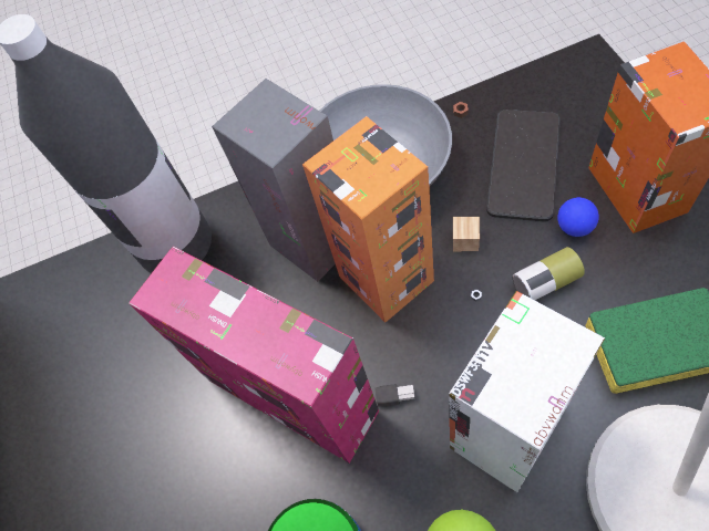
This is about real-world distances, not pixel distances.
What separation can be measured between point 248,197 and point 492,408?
32.0cm

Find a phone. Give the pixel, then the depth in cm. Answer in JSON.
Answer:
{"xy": [524, 166], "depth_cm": 72.3}

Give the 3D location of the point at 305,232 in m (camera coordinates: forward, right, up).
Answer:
(0.618, -0.046, 0.031)

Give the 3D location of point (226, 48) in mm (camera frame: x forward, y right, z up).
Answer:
(2130, -416, 707)

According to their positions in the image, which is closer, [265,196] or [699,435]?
[699,435]

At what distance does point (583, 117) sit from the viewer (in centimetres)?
75.4

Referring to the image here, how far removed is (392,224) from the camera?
53.1 centimetres

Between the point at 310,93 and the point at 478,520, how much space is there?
1.652 meters

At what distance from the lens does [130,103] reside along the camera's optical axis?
557 millimetres

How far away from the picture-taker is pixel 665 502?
53.9cm

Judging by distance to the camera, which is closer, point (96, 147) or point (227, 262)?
point (96, 147)

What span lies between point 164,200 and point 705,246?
53.8 centimetres

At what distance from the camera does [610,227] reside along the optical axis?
684mm

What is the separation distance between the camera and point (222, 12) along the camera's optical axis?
221.3 cm

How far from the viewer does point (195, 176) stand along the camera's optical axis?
1897 millimetres

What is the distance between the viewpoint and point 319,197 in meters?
0.548

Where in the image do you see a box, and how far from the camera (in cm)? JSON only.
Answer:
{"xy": [276, 172], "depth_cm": 52.7}

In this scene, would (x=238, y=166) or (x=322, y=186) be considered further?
(x=238, y=166)

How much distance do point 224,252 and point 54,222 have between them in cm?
136.1
